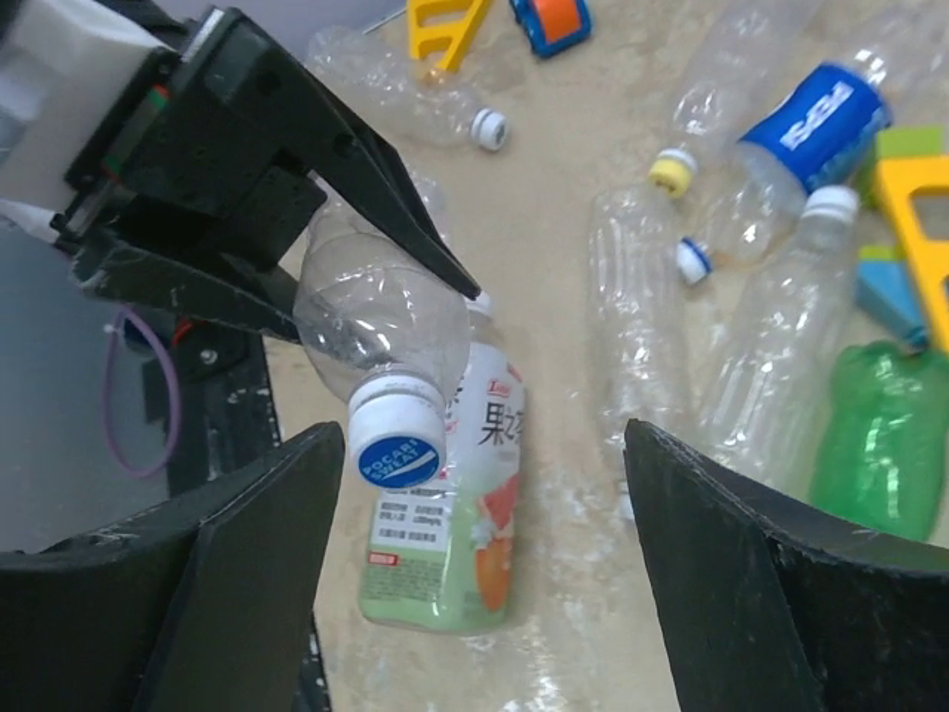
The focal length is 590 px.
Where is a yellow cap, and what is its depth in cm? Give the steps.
Location: (673, 169)
Edges: (655, 160), (690, 182)
Apparent size = √((690 − 655)² + (182 − 160)²) = 41 px
Real size ≈ 2.9 cm
Depth = focal length × real size / apparent size = 590 × 2.9 / 41 = 41.7 cm
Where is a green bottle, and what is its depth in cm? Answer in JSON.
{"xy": [881, 456], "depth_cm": 29.8}
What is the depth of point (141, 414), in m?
0.533
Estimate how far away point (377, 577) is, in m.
0.336
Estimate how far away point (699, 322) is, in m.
0.406
